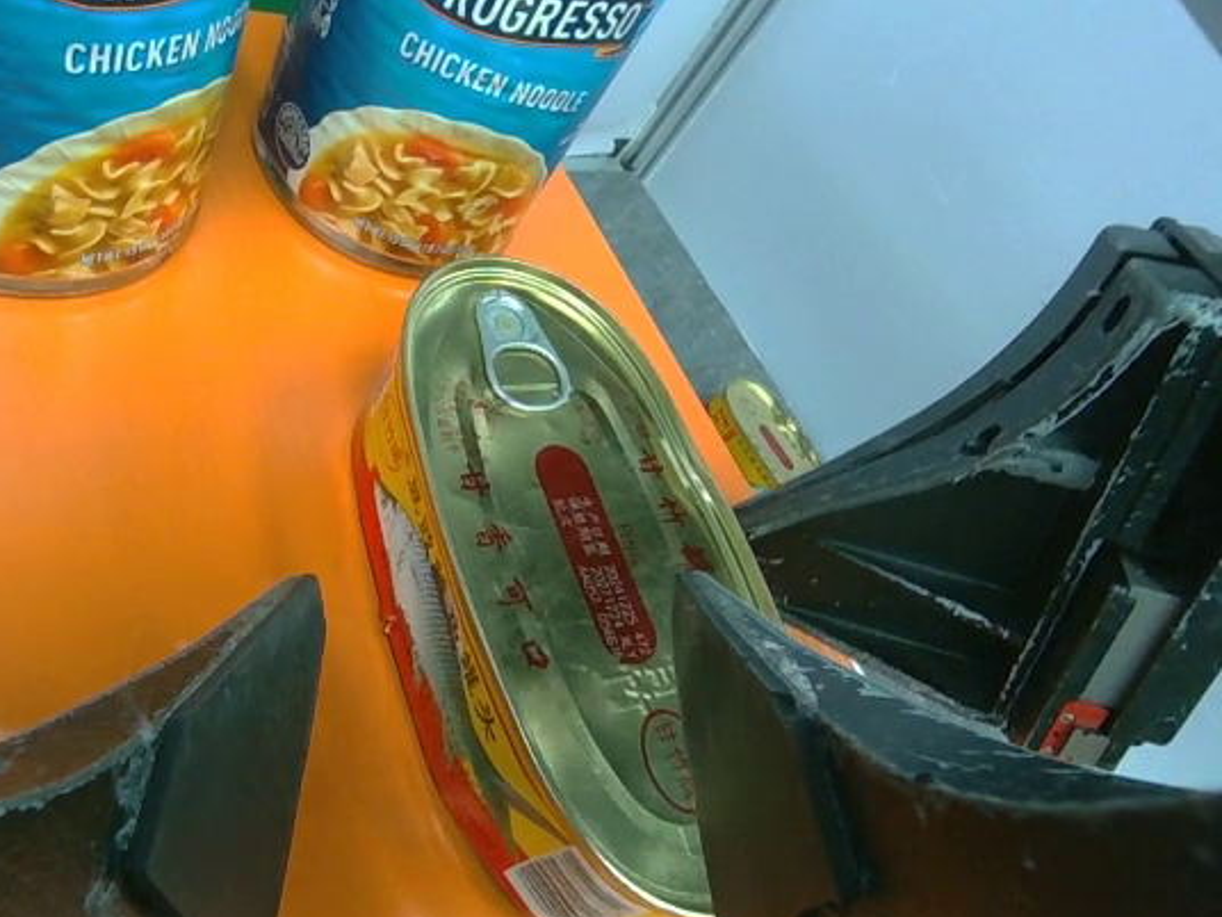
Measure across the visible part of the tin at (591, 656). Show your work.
Real span: about 13.7 cm
Opposite edges: (466, 260), (673, 915)
Span in the image = sqrt((673 - 466)^2 + (915 - 260)^2) = 687 px
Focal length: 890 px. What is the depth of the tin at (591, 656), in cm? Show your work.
Distance from the camera = focal length * real span / span in the image = 890 * 13.7 / 687 = 17.7 cm
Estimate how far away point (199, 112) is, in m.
0.18
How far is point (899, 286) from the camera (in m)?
0.84
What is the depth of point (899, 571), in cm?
20.3
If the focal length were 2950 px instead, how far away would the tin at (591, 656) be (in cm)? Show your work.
Distance from the camera = focal length * real span / span in the image = 2950 * 13.7 / 687 = 58.8 cm
